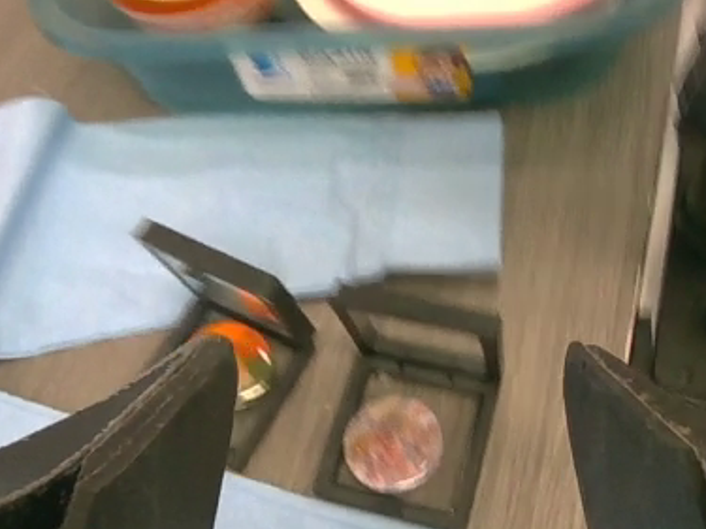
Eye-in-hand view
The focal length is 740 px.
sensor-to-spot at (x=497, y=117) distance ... 41.7 centimetres
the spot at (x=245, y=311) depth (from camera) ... 35.7 centimetres
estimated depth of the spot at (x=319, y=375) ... 36.4 centimetres
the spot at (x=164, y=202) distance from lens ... 43.0 centimetres
